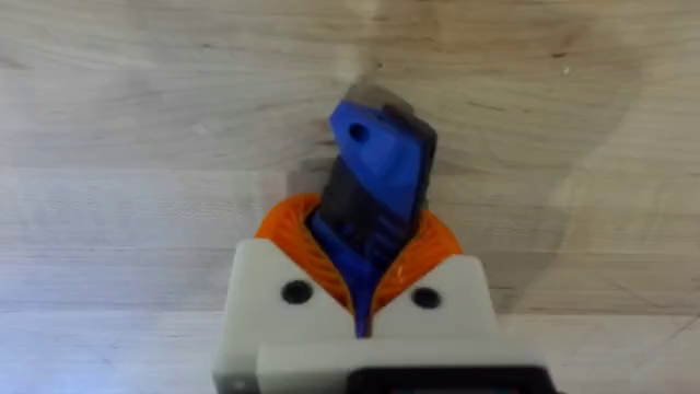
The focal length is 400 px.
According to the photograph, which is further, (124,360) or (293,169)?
(124,360)

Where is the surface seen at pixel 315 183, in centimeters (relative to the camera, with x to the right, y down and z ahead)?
(-2.0, -0.4, 20.3)

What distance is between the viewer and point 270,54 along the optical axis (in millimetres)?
177

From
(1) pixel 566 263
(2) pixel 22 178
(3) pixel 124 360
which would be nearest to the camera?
(2) pixel 22 178

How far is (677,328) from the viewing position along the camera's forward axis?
9.83 inches

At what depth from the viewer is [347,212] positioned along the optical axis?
0.18m

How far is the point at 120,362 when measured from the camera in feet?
0.83

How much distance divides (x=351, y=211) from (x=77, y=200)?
14.3 cm

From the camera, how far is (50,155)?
0.640 ft

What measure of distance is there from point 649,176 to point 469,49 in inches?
4.64

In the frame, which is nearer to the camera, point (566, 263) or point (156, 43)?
point (156, 43)

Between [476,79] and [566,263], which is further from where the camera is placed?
[566,263]

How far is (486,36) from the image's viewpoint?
6.92 inches

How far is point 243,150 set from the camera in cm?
19.6

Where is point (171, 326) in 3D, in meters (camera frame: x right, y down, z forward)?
(-0.111, 0.082, 0.241)

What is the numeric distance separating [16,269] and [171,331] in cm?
8.9

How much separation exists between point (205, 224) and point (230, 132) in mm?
54

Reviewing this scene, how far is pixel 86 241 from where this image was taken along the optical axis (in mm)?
215

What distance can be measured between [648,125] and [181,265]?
0.25m

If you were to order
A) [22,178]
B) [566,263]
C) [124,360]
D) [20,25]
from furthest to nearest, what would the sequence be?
[124,360] > [566,263] > [22,178] > [20,25]

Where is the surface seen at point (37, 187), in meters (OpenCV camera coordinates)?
(-0.160, -0.002, 0.202)

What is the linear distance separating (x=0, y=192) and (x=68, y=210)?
0.03 m

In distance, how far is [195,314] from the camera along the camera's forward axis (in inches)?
9.36
